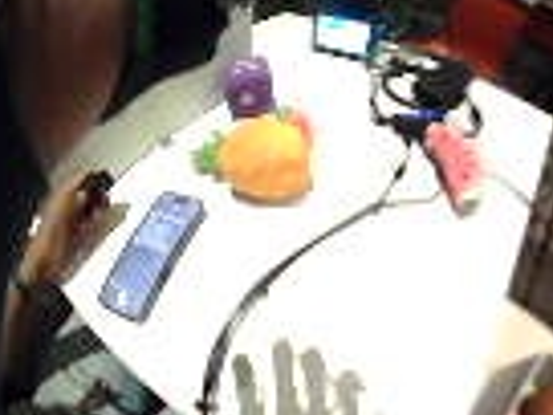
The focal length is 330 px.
Please identify which of the surface at [461, 238] and the surface at [258, 103] is nearest the camera. Pretty sure it's the surface at [461, 238].
How much farther from the camera is the surface at [347, 107] than the surface at [420, 266], in cm? 19.8 centimeters.
The surface at [258, 34] vs the surface at [343, 140], which is nearer the lens? Going with the surface at [343, 140].
Estimate the true distance between the surface at [461, 238] and the surface at [258, 34]. Answer in cm. Somewhere around 67.4 centimeters.
I'd like to know the distance between the surface at [258, 103] and the surface at [420, 266]. Answer in cm. Estimated: 34.4 centimeters.
Looking at this photo, what's the depth of the surface at [156, 258], in cm? Roughly 37.5 centimeters from the viewpoint.
Calculate the distance from the surface at [347, 107] to the surface at [343, 140]. Answer in cm. I get 8.6 centimeters.
